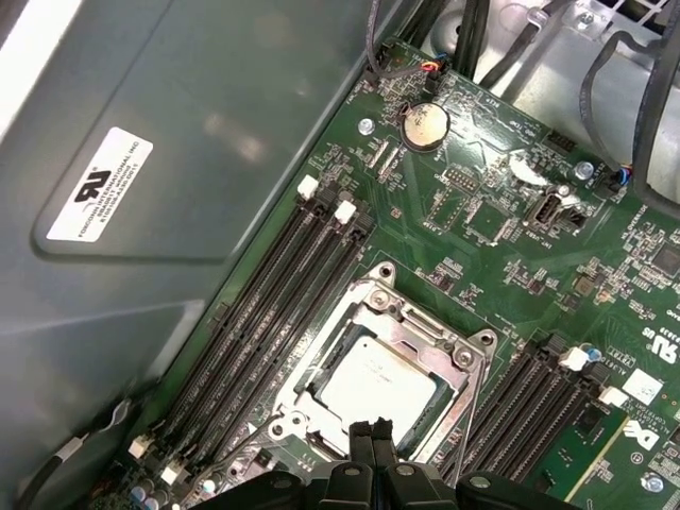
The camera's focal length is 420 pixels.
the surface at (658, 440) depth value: 183 millimetres
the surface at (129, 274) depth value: 135 millimetres
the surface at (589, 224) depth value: 188 millimetres
